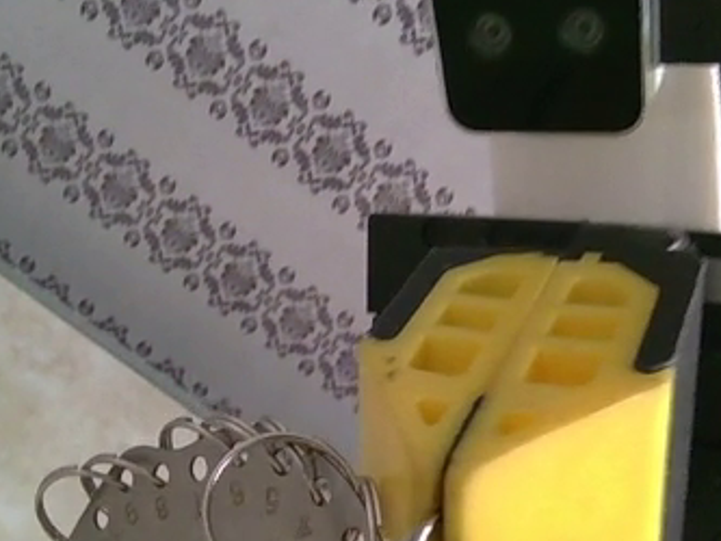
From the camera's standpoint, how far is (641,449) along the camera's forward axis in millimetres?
116

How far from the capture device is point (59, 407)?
0.57 m

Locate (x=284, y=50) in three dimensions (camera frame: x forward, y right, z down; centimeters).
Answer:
(65.4, -5.5, -16.3)

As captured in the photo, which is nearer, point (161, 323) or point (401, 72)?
point (401, 72)

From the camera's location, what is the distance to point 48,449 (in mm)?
534

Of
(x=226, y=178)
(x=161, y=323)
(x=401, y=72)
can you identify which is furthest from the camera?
(x=161, y=323)

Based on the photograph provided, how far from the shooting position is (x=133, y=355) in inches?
29.26

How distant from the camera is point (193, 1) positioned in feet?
2.15

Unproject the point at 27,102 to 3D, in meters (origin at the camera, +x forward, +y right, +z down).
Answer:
(0.700, -0.262, -0.132)

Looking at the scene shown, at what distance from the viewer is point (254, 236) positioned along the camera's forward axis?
0.70 m

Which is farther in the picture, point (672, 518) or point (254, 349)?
point (254, 349)

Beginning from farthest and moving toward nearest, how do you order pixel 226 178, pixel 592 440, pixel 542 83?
1. pixel 226 178
2. pixel 542 83
3. pixel 592 440

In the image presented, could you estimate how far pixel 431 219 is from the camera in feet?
0.61

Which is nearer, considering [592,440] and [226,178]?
[592,440]

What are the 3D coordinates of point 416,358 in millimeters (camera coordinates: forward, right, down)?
(136, 9, 14)

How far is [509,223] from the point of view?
180 mm

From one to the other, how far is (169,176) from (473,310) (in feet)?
1.92

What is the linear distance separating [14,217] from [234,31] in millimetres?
247

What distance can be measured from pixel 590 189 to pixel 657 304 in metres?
0.05

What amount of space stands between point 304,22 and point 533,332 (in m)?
0.55

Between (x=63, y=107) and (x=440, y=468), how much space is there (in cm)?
65.1

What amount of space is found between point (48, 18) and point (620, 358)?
0.65 metres

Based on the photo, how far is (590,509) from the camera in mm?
115
